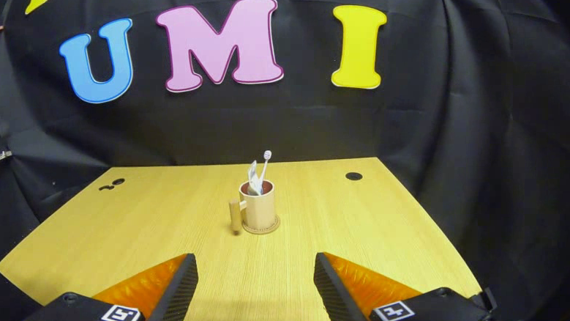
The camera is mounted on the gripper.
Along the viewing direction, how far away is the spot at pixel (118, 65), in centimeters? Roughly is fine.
54 centimeters.
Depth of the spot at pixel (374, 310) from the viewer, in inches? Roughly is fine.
3 inches.
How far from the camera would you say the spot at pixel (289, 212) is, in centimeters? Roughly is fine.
58 centimeters.
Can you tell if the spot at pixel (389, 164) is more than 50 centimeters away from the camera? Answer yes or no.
Yes.
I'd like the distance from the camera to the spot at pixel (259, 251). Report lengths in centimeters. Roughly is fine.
45 centimeters.
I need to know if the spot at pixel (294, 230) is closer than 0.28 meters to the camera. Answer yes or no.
No.
